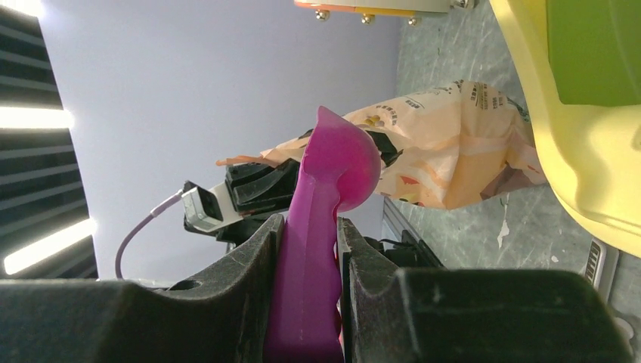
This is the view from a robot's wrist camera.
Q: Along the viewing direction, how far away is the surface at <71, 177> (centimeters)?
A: 279.5 cm
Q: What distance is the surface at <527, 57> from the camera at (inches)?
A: 7.5 in
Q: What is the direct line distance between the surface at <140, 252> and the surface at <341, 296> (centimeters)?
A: 104.8 cm
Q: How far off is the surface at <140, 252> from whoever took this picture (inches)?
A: 38.2 in
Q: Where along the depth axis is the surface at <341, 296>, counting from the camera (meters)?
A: 0.101 m
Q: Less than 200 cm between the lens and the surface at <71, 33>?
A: Yep
